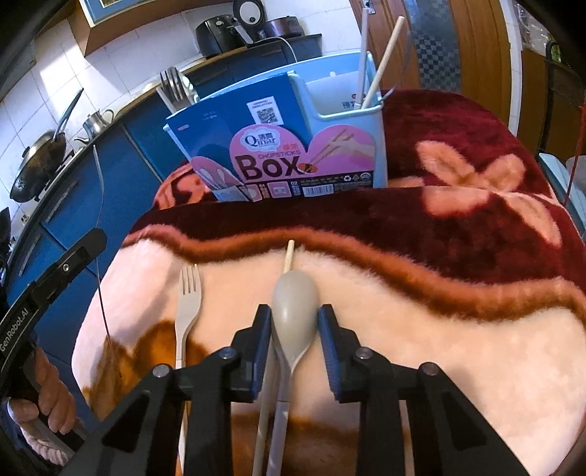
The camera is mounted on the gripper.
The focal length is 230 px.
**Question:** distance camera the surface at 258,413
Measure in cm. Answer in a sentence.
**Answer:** The camera is separated from the surface at 258,413 by 10.1 cm.

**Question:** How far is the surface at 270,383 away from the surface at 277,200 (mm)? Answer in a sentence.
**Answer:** Measured in 3D, the distance from the surface at 270,383 to the surface at 277,200 is 152 mm.

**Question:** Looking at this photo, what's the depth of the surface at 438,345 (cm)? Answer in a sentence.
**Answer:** The surface at 438,345 has a depth from the camera of 9.3 cm.

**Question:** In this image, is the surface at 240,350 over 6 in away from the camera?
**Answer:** No.

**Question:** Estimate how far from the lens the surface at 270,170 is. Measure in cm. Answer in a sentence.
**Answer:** The surface at 270,170 has a depth from the camera of 17.6 cm.

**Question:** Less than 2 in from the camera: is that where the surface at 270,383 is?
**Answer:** No.

